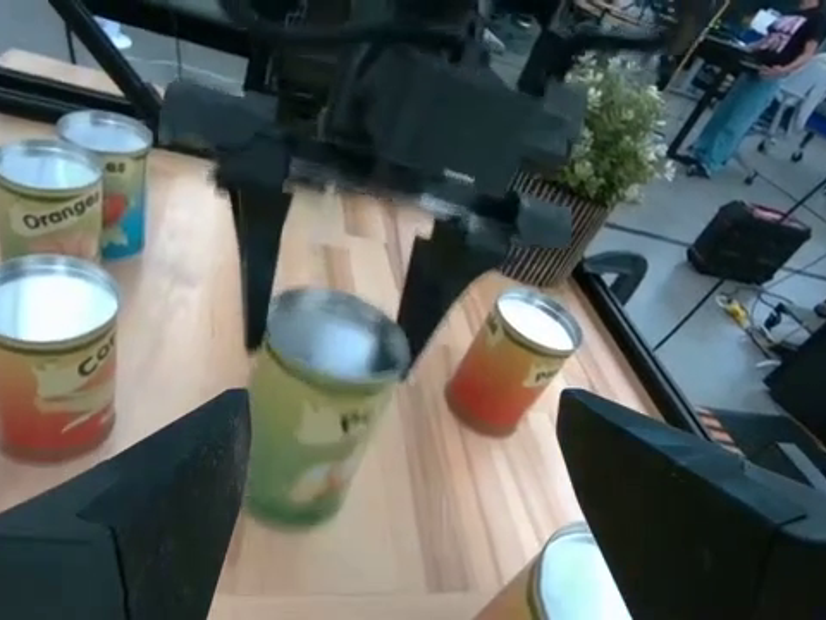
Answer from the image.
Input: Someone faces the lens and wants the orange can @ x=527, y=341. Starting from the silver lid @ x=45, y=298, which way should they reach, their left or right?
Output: left
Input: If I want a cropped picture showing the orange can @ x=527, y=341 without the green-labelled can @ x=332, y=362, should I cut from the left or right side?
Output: left
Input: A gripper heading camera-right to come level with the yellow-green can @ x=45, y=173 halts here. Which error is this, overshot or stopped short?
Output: overshot
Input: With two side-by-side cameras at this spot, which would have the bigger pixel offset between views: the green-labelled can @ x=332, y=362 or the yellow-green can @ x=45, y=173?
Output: the green-labelled can
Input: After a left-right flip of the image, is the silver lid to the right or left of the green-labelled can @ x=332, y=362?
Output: right
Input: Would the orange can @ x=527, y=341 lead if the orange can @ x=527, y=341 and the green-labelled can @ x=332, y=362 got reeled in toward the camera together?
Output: no
